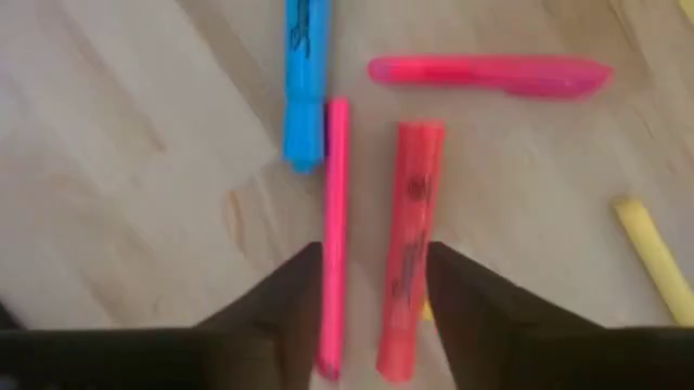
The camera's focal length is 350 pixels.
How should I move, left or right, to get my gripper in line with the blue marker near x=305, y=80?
It's left for the blue marker near x=305, y=80.
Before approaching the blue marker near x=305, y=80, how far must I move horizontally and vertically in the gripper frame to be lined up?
Shift 2.6 cm left and 5.0 cm up.
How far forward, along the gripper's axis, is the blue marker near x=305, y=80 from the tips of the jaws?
4.9 cm forward.
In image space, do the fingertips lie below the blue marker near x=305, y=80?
Yes.
